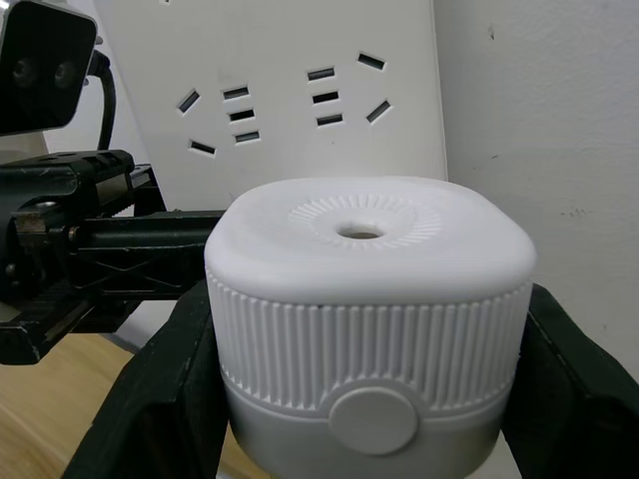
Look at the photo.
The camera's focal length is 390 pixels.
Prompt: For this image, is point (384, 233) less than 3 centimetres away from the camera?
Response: no

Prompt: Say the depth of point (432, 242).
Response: Roughly 6.5 centimetres from the viewpoint.

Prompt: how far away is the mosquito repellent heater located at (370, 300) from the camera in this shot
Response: About 5.6 centimetres.

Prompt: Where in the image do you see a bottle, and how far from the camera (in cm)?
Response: There isn't a bottle in this view.

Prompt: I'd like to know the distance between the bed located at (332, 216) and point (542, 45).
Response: I can't spot any bed.

